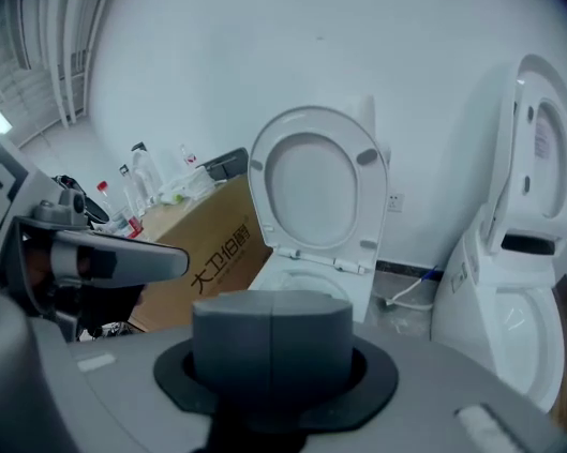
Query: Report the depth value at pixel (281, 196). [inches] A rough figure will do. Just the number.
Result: 17
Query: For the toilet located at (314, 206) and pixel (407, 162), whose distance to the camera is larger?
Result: pixel (407, 162)
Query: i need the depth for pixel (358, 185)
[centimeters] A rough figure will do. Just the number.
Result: 31
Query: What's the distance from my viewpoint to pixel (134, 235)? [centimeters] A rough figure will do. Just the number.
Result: 37
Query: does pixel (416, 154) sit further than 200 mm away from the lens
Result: yes
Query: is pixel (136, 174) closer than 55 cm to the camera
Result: no
